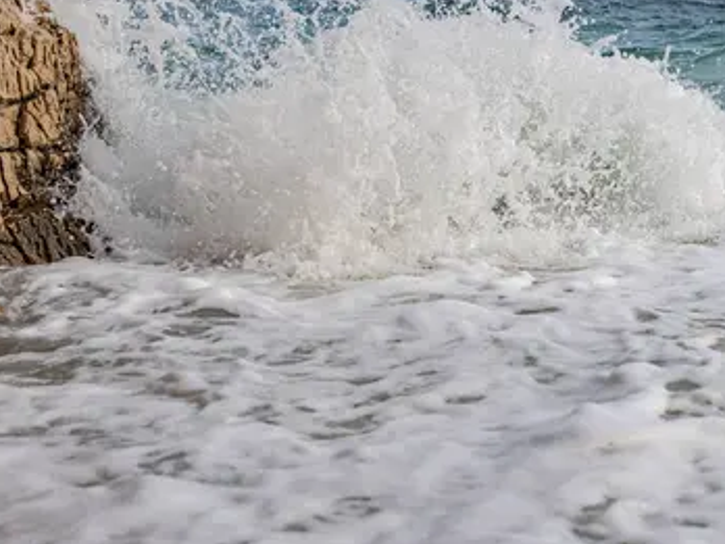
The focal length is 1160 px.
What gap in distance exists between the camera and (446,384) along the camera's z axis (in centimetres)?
349

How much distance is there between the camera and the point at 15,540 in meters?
2.42

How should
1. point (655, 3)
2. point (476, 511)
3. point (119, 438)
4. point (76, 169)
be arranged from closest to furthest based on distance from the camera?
point (476, 511) → point (119, 438) → point (76, 169) → point (655, 3)

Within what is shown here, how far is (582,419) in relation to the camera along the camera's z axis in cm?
299

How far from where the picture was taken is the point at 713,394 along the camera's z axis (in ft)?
10.4

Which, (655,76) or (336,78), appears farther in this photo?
(655,76)

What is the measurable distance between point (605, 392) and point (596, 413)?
260 millimetres

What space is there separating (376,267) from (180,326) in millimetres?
1187

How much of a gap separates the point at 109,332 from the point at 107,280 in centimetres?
78

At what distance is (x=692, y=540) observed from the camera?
7.46 ft

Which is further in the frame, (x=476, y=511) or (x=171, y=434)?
(x=171, y=434)

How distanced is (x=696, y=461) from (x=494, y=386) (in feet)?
2.78

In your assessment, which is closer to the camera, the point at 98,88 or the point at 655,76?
the point at 98,88

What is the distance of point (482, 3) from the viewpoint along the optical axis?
6723mm

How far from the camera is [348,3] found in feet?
20.7

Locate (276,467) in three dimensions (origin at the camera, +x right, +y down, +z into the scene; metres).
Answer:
(-0.21, 0.47, 2.83)

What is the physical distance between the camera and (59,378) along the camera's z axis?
365cm

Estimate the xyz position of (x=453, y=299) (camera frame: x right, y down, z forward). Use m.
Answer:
(0.36, 0.11, 4.62)

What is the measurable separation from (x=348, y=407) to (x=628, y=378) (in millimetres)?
823

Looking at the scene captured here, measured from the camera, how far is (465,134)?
5942 millimetres

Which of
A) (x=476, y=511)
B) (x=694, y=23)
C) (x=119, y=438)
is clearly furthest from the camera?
(x=694, y=23)

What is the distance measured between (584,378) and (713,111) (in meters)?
4.51

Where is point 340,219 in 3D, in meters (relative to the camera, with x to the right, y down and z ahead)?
(-0.10, -0.24, 5.44)
